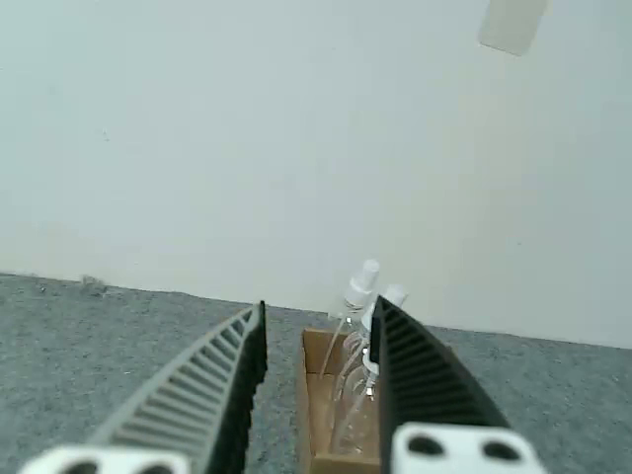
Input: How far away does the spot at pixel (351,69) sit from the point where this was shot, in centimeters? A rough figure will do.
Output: 47
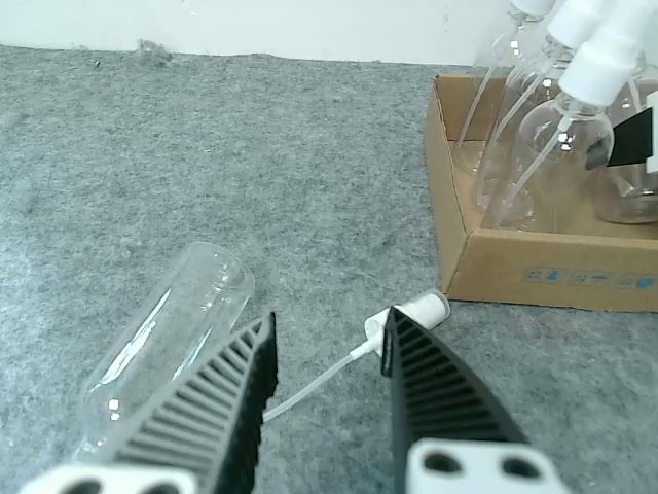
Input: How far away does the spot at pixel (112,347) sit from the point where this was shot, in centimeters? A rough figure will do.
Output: 25
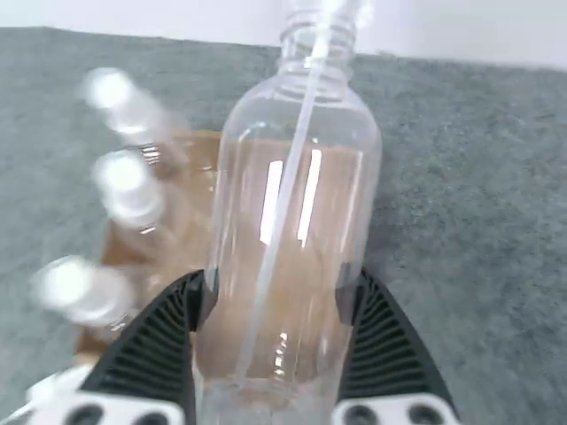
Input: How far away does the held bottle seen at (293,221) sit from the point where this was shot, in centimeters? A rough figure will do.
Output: 11
